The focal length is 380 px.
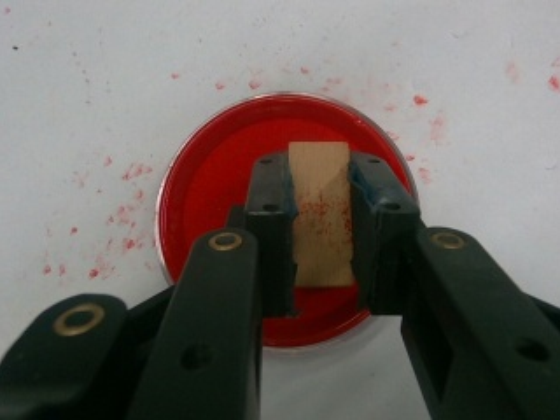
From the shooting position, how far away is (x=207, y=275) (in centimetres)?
6.9

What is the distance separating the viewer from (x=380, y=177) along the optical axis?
0.092 m

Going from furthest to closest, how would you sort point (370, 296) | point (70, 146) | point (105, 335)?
point (70, 146)
point (370, 296)
point (105, 335)

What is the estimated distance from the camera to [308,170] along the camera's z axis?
101 mm

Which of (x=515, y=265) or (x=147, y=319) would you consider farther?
(x=515, y=265)

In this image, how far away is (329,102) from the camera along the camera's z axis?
11.5cm

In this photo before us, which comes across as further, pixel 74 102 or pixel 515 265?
pixel 74 102

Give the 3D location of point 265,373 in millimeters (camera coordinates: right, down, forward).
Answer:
(-5, 51, 119)

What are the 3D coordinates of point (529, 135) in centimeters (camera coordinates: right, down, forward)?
(8.3, -2.5, 12.2)

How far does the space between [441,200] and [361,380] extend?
0.063 m

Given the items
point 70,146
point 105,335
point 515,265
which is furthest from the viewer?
point 70,146

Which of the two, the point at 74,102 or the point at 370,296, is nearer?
the point at 370,296

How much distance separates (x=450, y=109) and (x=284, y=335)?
92 mm

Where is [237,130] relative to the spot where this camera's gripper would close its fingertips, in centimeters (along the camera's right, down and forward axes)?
(-2.3, -2.0, 1.2)

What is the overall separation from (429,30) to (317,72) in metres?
0.042

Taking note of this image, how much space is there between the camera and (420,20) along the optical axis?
0.434ft

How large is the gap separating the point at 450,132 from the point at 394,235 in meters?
0.064

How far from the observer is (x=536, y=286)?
11.5cm

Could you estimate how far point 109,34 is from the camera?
0.143 m

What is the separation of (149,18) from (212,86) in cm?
3.7

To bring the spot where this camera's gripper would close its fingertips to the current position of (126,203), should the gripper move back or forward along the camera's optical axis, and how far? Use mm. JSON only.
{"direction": "forward", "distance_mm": 25}

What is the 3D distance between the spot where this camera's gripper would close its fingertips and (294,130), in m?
0.023

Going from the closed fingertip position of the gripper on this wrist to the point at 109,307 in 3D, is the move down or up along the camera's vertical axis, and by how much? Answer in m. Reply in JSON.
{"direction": "down", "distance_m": 0.021}

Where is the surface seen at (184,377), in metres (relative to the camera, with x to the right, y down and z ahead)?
(-0.012, 0.022, 0.050)

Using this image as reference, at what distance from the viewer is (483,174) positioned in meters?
0.122

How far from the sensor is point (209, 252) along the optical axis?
75mm

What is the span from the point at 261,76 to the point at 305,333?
0.088 metres
